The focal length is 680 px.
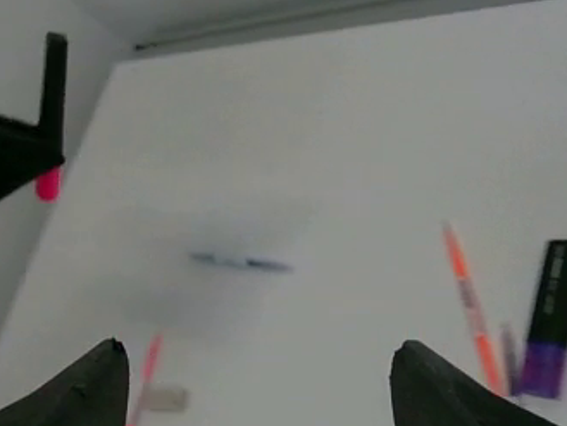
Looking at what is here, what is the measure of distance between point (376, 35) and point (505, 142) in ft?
0.674

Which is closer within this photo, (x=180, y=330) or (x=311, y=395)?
(x=311, y=395)

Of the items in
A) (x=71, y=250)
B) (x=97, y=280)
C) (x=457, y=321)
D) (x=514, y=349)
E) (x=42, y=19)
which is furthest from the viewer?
(x=42, y=19)

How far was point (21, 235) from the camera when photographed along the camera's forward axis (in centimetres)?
103.0

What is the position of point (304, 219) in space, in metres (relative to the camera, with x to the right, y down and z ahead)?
(0.019, 0.007, 0.631)

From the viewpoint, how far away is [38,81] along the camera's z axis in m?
1.036

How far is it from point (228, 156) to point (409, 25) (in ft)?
0.766

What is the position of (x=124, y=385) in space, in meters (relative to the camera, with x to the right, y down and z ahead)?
(-0.034, 0.037, 0.144)

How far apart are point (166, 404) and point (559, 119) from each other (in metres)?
0.430

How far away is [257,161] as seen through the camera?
71.2 centimetres

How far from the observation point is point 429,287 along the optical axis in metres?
0.515

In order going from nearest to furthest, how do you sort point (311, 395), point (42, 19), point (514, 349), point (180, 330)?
point (514, 349) → point (311, 395) → point (180, 330) → point (42, 19)

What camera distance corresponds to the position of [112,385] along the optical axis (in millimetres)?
130

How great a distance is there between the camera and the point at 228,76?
810 millimetres

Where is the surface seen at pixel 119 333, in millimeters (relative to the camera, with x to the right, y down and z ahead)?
(-182, 134, 746)

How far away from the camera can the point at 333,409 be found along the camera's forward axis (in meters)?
0.525

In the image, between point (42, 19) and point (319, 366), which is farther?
point (42, 19)

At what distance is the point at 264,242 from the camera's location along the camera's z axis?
65.5 centimetres

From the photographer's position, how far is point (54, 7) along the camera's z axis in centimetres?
104.7

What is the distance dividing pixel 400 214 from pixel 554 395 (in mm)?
197

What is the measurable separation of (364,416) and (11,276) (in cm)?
70.5

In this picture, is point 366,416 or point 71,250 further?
point 71,250

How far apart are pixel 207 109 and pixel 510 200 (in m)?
0.420
